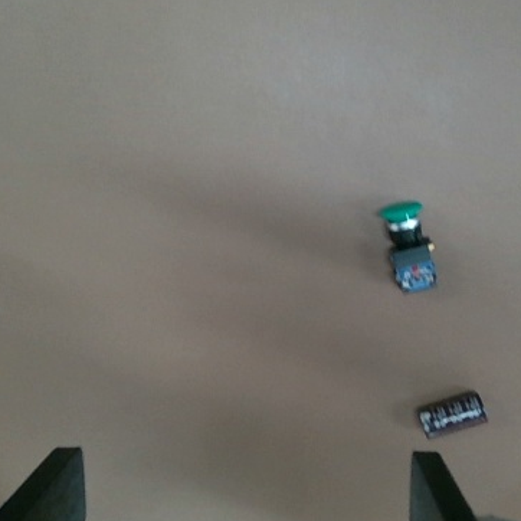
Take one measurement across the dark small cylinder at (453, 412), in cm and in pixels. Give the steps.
True size: about 6.2 cm
Edge pixels: (421, 423), (483, 404)
Apparent size = sqrt((483 - 421)^2 + (423 - 404)^2) = 65 px
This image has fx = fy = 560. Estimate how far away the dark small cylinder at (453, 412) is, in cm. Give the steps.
Distance = focal length * true size / apparent size = 560 * 6.2 / 65 = 53.4 cm
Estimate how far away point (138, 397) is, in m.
0.583
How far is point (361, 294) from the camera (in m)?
0.540
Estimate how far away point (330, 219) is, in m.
0.527
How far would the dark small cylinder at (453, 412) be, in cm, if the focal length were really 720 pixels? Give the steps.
Distance = focal length * true size / apparent size = 720 * 6.2 / 65 = 68.7 cm
